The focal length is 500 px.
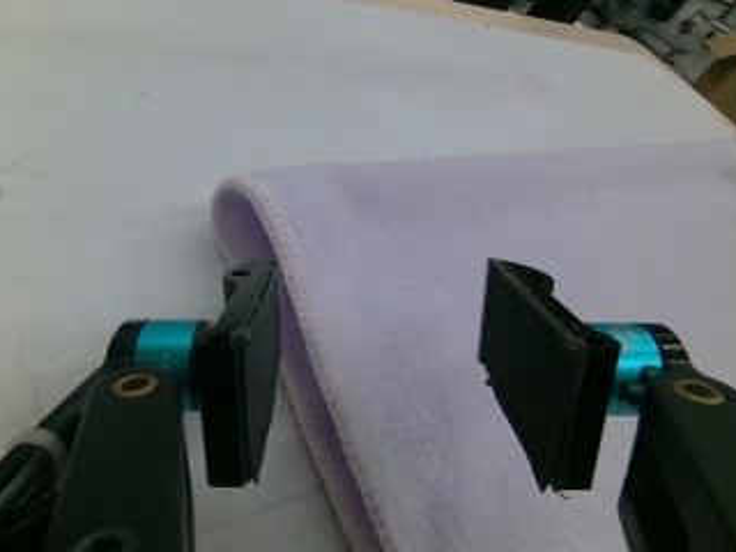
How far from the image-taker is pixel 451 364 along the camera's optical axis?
0.132m

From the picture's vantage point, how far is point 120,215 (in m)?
0.134

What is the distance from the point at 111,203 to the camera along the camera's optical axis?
13.5 cm

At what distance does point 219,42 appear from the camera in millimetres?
204

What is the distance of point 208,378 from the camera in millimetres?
68

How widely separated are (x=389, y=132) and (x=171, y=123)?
90 millimetres

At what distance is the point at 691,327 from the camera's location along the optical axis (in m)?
0.208

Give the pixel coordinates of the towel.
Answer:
(585, 242)

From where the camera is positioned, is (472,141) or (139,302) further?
(472,141)

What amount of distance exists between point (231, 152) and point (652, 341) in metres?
0.135

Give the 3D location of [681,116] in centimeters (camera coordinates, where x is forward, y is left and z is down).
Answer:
(37.7, -22.7, -11.6)

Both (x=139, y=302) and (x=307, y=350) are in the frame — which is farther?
(x=139, y=302)

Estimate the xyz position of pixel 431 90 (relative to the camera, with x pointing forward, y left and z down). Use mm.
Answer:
(249, -31, -92)

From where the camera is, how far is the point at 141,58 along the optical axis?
0.178 meters

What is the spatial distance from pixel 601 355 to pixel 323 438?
0.218 feet

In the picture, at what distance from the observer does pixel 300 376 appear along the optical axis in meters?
0.102

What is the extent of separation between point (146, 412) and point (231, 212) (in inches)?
2.87

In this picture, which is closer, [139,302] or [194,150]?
[139,302]
